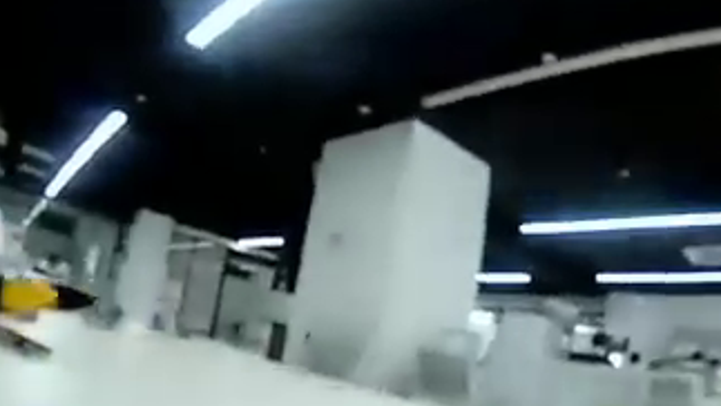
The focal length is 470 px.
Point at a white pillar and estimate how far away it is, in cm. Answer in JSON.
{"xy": [393, 235], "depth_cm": 318.1}
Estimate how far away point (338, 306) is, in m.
3.325
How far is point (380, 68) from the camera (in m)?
3.001
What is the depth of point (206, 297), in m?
5.096
